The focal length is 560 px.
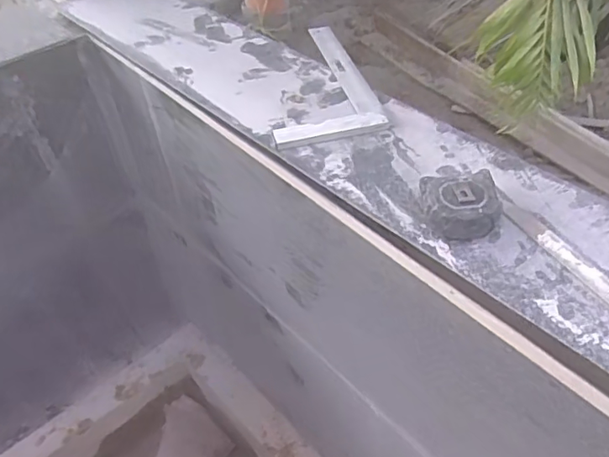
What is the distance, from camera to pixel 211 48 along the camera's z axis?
100.2cm

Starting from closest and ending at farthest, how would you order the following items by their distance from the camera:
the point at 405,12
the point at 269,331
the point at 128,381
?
the point at 269,331
the point at 405,12
the point at 128,381

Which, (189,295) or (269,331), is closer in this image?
(269,331)

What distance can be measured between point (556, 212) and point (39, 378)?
1.389 metres

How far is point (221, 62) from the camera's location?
0.964 metres

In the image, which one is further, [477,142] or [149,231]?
[149,231]

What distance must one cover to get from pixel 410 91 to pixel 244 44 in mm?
323

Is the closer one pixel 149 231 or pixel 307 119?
pixel 307 119

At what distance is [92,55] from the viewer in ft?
3.758

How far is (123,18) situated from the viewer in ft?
3.777

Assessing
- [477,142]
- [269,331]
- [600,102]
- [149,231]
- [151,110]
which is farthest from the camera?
[149,231]

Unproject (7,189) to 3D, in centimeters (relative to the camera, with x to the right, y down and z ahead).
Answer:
(-62.5, -8.3, 121.4)

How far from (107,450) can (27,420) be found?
9.26 inches

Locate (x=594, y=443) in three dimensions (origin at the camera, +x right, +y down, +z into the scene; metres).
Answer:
(0.294, 0.219, 0.549)

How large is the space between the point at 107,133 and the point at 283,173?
635 millimetres

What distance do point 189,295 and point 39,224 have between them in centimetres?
44.6

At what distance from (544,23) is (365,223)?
32.8cm

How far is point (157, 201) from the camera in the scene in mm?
1417

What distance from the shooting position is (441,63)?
1072mm

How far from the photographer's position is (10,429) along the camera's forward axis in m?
1.515

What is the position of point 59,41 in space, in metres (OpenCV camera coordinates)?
(-0.478, -0.366, 1.118)

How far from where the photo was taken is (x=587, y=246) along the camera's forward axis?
587 millimetres

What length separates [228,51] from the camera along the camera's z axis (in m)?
0.990
